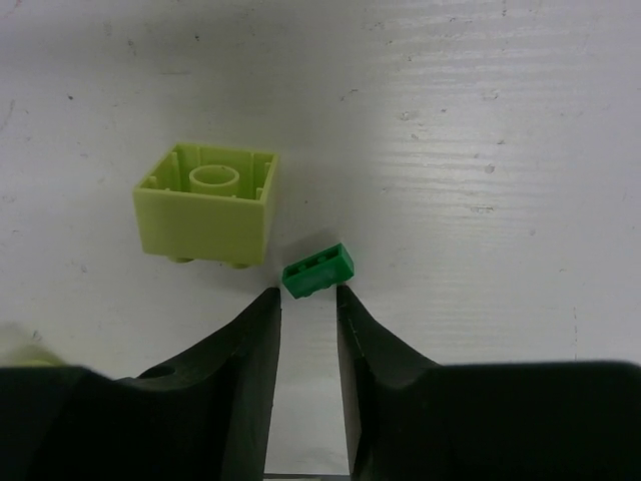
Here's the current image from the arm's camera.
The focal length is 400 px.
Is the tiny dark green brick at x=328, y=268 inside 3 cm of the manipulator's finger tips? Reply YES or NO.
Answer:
YES
